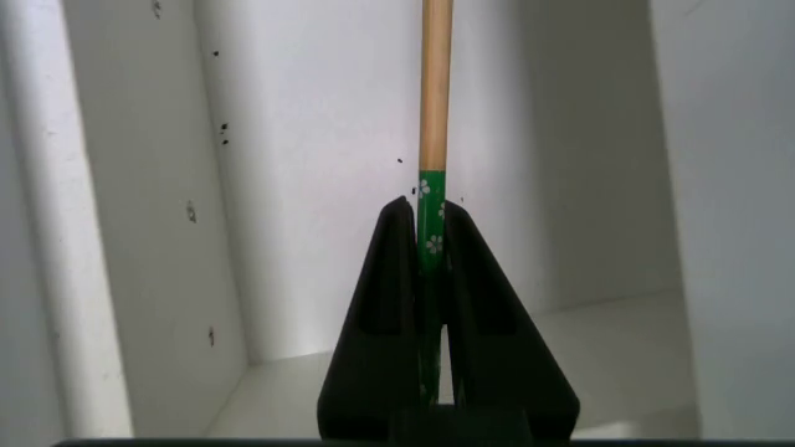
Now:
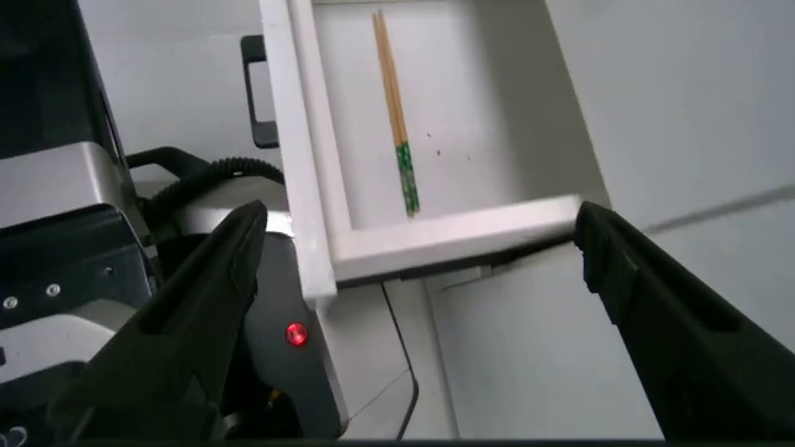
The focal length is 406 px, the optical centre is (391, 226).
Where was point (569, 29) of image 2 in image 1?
[719, 100]
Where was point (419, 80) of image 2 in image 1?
[386, 59]
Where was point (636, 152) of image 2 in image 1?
out of view
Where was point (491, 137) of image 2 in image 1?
[501, 165]
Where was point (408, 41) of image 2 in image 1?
out of view
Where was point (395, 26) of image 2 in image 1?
out of view
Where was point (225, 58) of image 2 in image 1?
out of view
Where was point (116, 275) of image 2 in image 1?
out of view
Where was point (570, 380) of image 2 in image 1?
out of view
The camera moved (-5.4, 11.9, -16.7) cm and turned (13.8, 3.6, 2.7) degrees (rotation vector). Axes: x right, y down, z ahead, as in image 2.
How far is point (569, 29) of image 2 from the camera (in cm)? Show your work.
Match in image 1: (719, 100)
Lens distortion: small
Without the rotation = (719, 100) rotated by (-13.8, -3.6, -2.7) degrees = (662, 192)
Shift in y = 192 - 29 = 163 px
Pixels from centre = 192 - 226 = -34 px
Depth = (focal length · move down - pixels from centre · move ahead) / shift = (406 · 11.9 - (-34) · (-16.7)) / 163 = (4831.4 - 567.8) / 163 = 4263.6 / 163 = 26.2 cm
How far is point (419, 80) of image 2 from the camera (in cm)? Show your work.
Match in image 1: (386, 59)
Lens distortion: small
Without the rotation = (386, 59) rotated by (-13.8, -3.6, -2.7) degrees = (356, 166)
Shift in y = 166 - 80 = 86 px
Pixels from centre = 166 - 226 = -60 px
Depth = (focal length · move down - pixels from centre · move ahead) / shift = (406 · 11.9 - (-60) · (-16.7)) / 86 = (4831.4 - 1002) / 86 = 3829.4 / 86 = 44.5 cm
